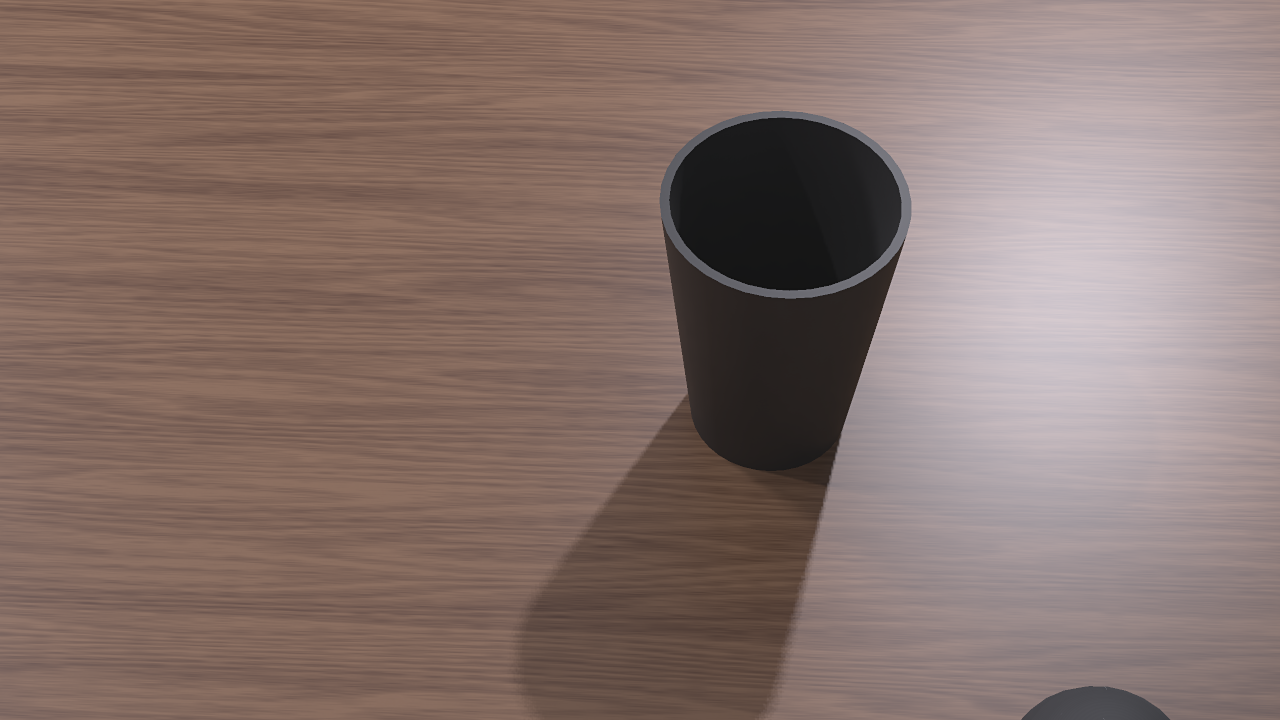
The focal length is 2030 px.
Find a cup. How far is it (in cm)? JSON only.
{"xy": [787, 236], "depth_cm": 68.0}
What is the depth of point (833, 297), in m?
0.60
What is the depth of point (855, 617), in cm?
65.5
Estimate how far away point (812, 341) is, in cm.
62.1
